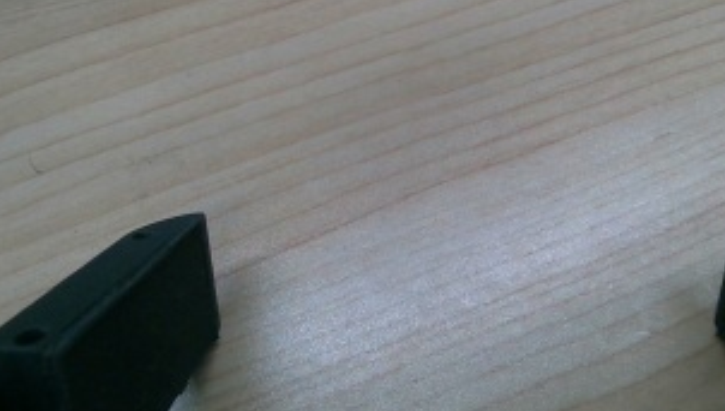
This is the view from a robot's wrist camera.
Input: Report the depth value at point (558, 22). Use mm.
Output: about 127 millimeters
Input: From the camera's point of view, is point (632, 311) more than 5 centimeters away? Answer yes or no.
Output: yes
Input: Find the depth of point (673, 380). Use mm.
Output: about 90 millimeters
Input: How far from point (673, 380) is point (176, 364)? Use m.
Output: about 0.084 meters
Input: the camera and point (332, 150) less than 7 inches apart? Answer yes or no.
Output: yes
